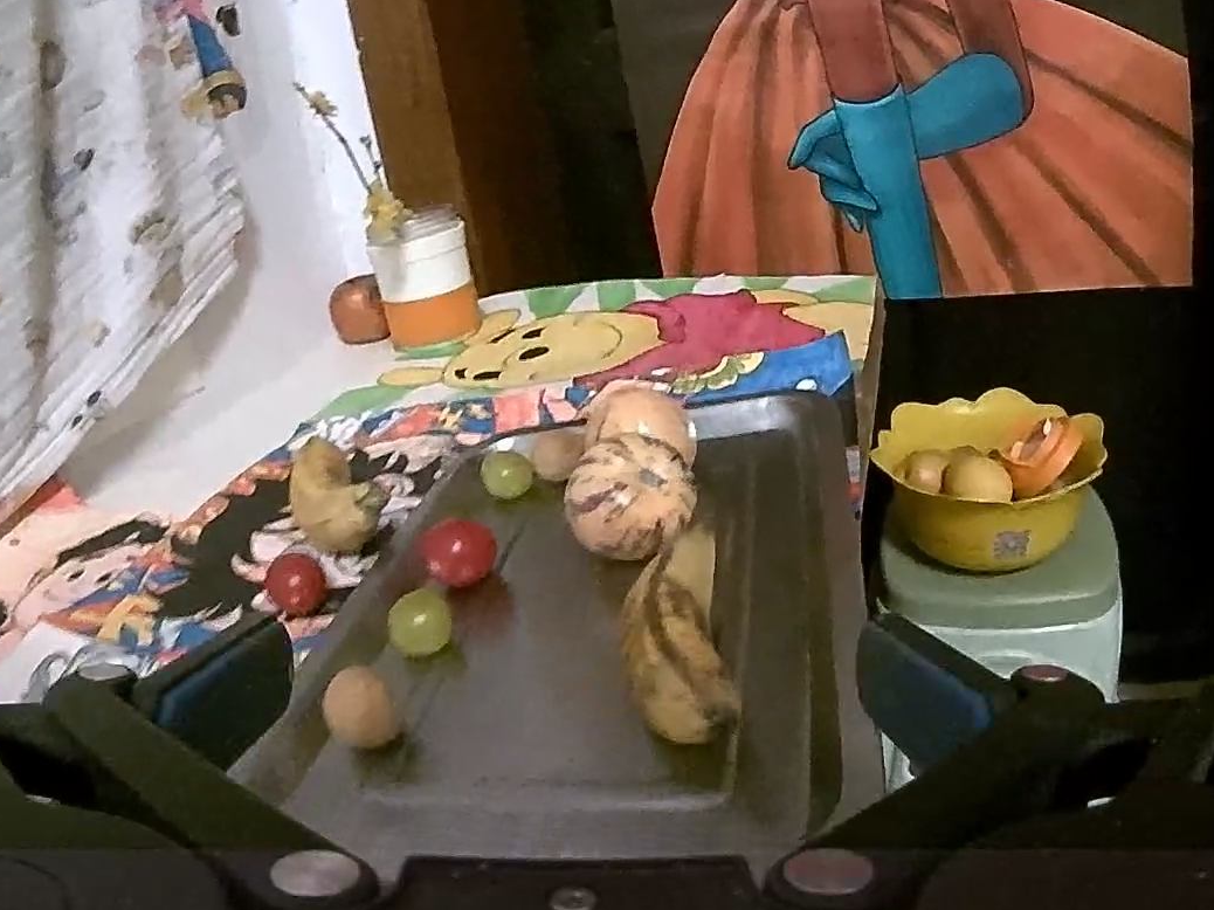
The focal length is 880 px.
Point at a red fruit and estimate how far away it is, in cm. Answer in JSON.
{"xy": [460, 550], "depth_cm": 36.1}
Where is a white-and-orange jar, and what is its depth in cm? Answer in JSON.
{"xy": [425, 284], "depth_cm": 69.2}
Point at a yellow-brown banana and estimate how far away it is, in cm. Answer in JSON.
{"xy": [331, 501], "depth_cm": 39.8}
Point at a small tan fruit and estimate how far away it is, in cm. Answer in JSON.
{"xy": [363, 705], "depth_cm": 27.4}
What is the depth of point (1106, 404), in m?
0.840
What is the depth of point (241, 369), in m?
0.698
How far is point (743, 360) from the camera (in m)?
0.482
